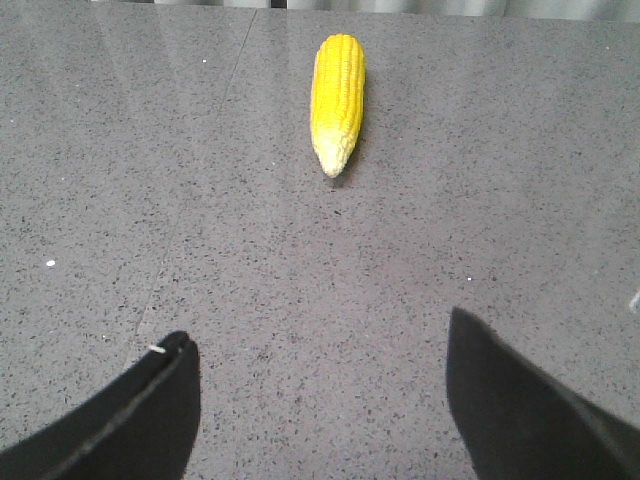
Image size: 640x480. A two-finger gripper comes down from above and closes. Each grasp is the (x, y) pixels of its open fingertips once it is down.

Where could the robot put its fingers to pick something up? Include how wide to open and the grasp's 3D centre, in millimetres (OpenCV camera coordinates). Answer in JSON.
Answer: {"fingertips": [[300, 114], [372, 117]], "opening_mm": 67, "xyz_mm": [18, -104, 454]}

